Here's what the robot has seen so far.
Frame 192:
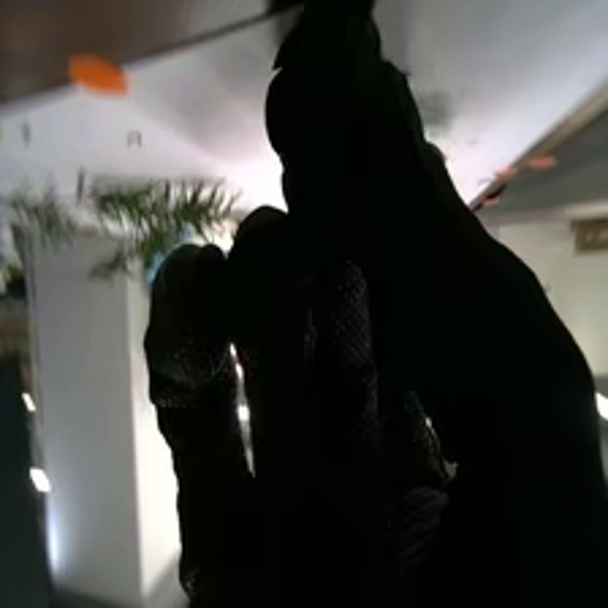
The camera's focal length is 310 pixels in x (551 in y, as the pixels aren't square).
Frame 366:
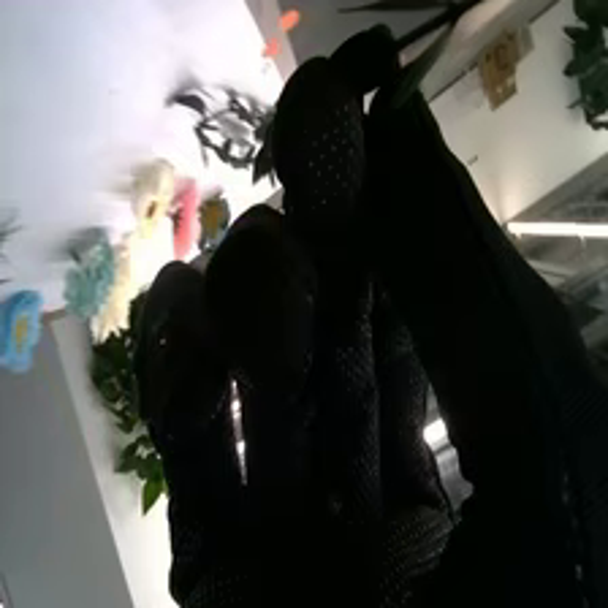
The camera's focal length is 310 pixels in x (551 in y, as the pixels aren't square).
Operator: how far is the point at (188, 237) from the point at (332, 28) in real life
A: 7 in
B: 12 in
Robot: A
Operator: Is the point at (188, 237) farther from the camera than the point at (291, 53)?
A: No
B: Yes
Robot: B
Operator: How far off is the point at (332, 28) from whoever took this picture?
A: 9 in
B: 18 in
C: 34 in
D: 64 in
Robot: A
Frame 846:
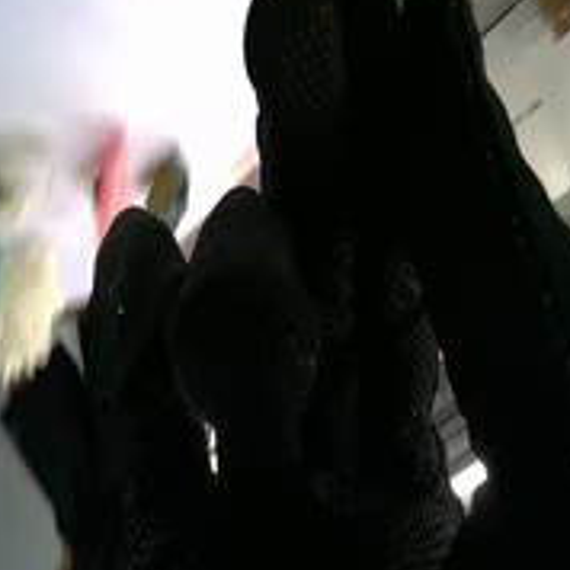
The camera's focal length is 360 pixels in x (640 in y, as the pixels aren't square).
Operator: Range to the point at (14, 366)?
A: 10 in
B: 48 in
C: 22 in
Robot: A
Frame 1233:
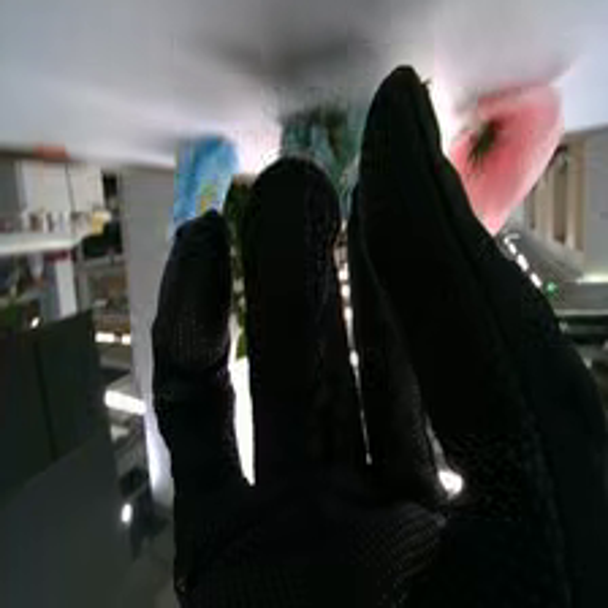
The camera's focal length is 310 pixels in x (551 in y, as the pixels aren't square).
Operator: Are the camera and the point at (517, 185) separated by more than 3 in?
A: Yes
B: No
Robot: A
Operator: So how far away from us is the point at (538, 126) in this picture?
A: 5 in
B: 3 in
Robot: A
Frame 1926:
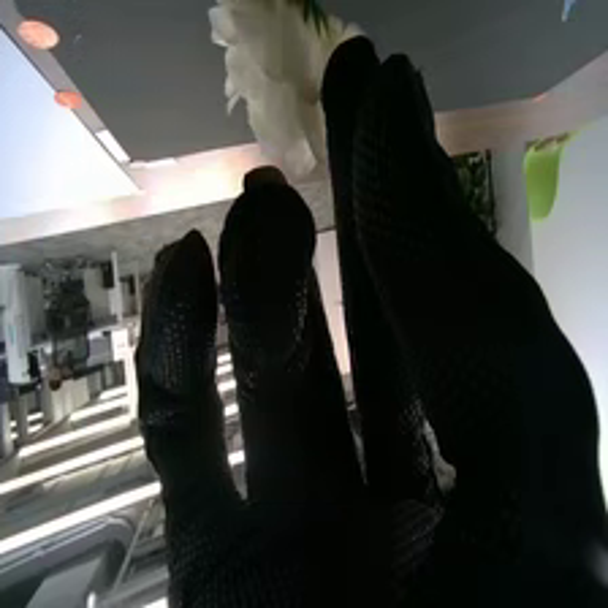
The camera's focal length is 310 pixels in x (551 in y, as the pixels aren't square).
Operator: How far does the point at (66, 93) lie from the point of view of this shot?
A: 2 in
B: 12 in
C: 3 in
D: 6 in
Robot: D
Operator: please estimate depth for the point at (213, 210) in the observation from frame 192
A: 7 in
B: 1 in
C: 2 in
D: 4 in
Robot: A
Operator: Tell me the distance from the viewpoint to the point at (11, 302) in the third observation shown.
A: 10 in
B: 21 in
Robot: A
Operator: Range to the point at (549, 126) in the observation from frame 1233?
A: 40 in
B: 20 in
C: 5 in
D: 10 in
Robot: C
